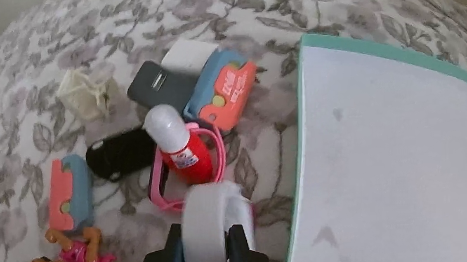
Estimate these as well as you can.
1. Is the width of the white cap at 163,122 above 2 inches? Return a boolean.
False
